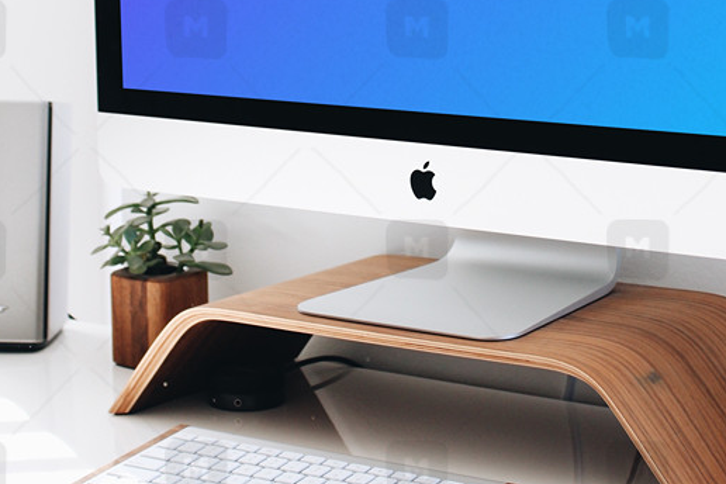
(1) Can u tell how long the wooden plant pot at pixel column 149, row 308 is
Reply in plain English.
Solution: I'd guess 10 cm.
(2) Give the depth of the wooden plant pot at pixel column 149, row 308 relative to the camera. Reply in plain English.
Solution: Looks like 221 cm.
